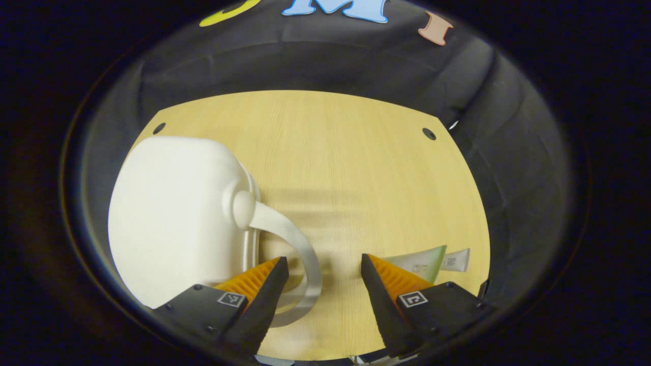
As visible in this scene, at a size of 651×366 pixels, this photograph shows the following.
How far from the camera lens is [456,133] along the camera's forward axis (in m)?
0.68

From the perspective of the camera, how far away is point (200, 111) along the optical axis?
0.28 metres

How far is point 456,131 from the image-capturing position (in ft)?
2.23
